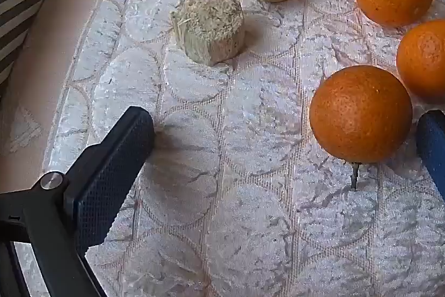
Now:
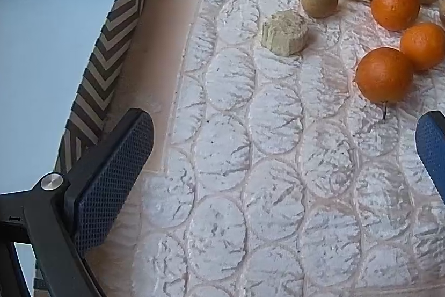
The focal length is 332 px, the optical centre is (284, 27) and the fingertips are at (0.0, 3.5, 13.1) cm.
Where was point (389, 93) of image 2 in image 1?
[361, 154]
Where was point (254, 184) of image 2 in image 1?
[136, 265]
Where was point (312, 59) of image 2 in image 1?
[250, 72]
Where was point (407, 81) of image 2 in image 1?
[399, 132]
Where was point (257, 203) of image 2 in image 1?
[136, 294]
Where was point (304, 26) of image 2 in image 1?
[236, 18]
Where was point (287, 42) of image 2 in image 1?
[204, 45]
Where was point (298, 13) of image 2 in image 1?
out of view
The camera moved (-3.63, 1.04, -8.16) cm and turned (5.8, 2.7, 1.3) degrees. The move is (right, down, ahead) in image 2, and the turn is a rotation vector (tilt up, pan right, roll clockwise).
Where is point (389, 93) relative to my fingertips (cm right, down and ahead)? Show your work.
Match in image 1: (361, 154)
Lens distortion: noticeable, but triangulation still works here
Without the rotation = (361, 154) rotated by (-5.8, -2.7, -1.3) degrees = (351, 191)
Parallax in y = 191 - 93 = 98 px
Pixels from centre = 191 - 27 = 164 px
Depth = (focal length · move down - pixels from centre · move ahead) / parallax = (332 · 1.04 - 164 · (-8.16)) / 98 = (345.28 - (-1338.24)) / 98 = 1683.52 / 98 = 17.2 cm
Right of the camera ≈ 5.7 cm
Down from the camera ≈ 3.6 cm
From the fingertips = (right, down, depth) - fingertips = (5.7, 3.6, 17.2) - (0.0, 3.5, 13.1) = (5.7, 0.1, 4.1) cm
Between the fingers? no
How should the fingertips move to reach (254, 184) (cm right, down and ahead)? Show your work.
Match in image 1: (136, 265)
Lens distortion: too large to triangulate
Depth by eye ≈ 15.2 cm
Right of the camera ≈ -1.5 cm
Down from the camera ≈ 7.9 cm
From the fingertips = (right, down, depth) - fingertips = (-1.5, 7.9, 15.2) - (0.0, 3.5, 13.1) = (-1.5, 4.4, 2.1) cm
Between the fingers? no
